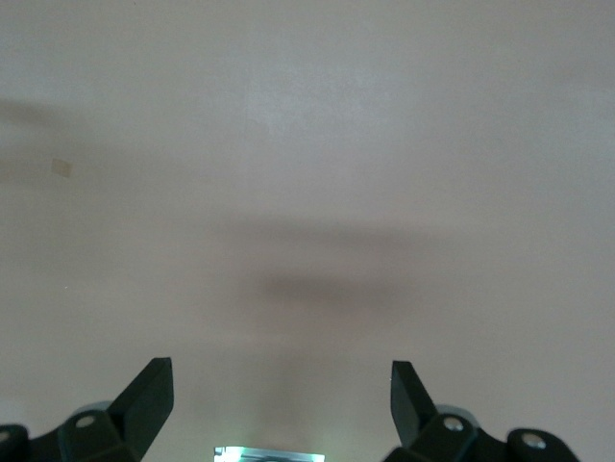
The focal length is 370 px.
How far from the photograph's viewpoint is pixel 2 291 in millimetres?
609

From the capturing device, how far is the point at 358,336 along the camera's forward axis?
2.007ft

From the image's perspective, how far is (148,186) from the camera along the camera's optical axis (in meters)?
0.567

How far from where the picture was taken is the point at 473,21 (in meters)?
0.508

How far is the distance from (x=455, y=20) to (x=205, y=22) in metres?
0.348

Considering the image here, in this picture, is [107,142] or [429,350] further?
[429,350]

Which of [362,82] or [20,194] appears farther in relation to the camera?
[20,194]

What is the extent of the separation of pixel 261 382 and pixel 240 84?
48.0 centimetres

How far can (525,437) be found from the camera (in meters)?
0.099

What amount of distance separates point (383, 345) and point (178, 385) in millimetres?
359

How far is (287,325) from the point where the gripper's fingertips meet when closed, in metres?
0.457

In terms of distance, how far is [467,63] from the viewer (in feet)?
1.703

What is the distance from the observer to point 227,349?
2.042 ft

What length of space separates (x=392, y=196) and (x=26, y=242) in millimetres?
584

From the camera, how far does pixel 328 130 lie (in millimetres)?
543

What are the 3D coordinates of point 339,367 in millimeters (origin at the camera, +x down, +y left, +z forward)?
(226, -50, 624)

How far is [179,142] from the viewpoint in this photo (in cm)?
55.2

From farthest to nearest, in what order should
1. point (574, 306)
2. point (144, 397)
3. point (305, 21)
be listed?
point (574, 306)
point (305, 21)
point (144, 397)

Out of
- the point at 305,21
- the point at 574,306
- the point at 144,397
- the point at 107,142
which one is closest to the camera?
the point at 144,397

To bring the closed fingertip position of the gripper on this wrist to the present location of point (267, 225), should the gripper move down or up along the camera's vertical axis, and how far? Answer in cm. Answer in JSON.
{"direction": "up", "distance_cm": 7.0}

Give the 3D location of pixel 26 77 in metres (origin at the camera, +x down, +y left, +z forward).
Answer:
(-0.226, 0.413, 0.537)

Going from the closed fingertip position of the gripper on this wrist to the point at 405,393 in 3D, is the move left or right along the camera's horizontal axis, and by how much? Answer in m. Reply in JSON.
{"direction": "right", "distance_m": 0.043}

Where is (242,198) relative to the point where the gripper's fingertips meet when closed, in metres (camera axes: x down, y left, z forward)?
(-0.111, 0.092, 0.403)

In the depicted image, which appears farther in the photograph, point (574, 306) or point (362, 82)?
point (574, 306)

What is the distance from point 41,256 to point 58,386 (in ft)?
0.775

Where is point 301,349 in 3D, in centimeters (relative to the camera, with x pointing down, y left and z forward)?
(19.5, 1.4, 61.9)

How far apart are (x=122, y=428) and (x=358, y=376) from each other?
56.2 cm
